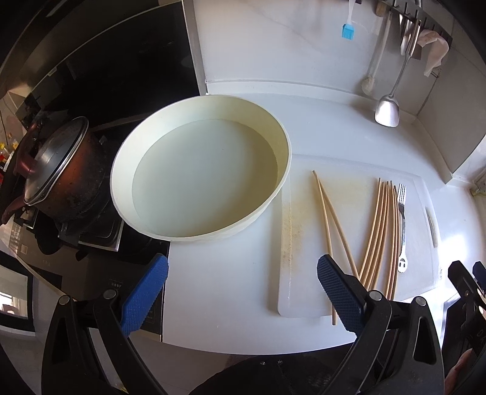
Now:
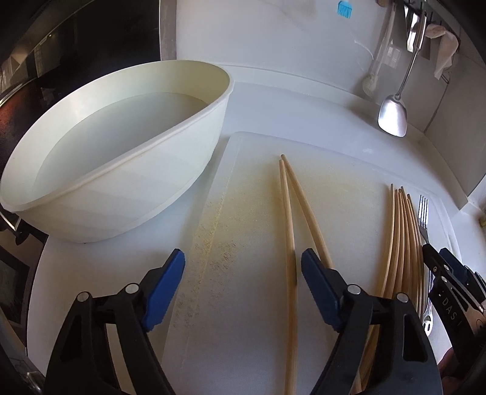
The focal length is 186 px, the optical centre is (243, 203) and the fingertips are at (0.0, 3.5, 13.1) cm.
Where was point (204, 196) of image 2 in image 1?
[279, 201]
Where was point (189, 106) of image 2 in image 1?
[243, 132]
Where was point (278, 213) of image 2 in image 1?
[318, 207]
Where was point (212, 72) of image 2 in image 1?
[258, 110]
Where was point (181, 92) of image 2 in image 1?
[230, 120]
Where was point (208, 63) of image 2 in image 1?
[252, 103]
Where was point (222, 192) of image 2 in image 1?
[288, 199]
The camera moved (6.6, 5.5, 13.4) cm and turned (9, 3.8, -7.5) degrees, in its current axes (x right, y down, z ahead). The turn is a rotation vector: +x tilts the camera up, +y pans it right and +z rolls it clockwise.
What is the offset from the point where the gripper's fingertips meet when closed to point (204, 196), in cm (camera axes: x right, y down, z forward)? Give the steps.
In image 1: (279, 201)
Lens distortion: small
Corrected for the turn = (279, 201) rotated by (-9, -3.8, 7.5) degrees = (265, 234)
Disparity in x = 265 − 204 = 61 px
Pixels from centre = 265 − 243 = 22 px
Depth = (focal length × move right − pixels from centre × move ahead) ÷ disparity = (186 × 6.6 − 22 × 13.4) ÷ 61 = (1227.6 − 294.8) ÷ 61 = 932.8 ÷ 61 = 15.3 cm
Right of the camera = (x − centre x) × depth ÷ focal length = (204 − 243) × 15.3 ÷ 186 = -3.2 cm
Down from the camera = (y − centre y) × depth ÷ focal length = (196 − 203) × 15.3 ÷ 186 = -0.6 cm
Offset = (right, down, depth) − fingertips = (-3.2, -0.6, 15.3) − (0.0, 3.5, 13.1) = (-3.2, -4.1, 2.2) cm
If I closed now, would that point be between the fingertips? no
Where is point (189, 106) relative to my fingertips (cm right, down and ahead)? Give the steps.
In image 1: (243, 132)
Lens distortion: too large to triangulate
Estimated depth ≈ 21.2 cm
Right of the camera ≈ -7.0 cm
Down from the camera ≈ -12.6 cm
Offset = (right, down, depth) − fingertips = (-7.0, -12.6, 21.2) − (0.0, 3.5, 13.1) = (-7.0, -16.1, 8.1) cm
If I closed now, would that point be between the fingertips? no
